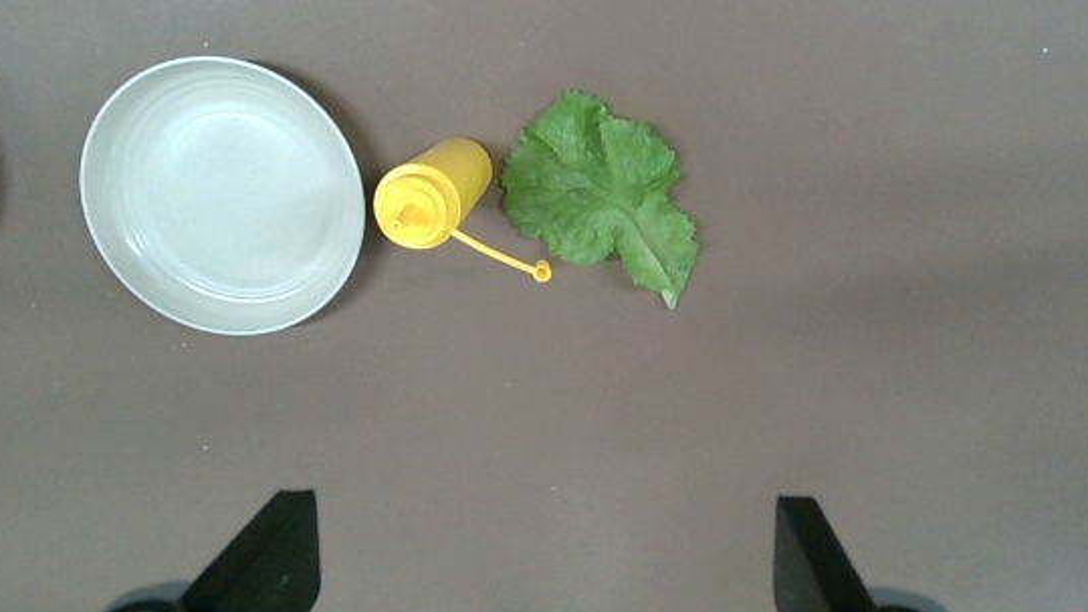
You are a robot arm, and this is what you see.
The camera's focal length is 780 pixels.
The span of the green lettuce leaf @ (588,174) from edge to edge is 14.0 cm.
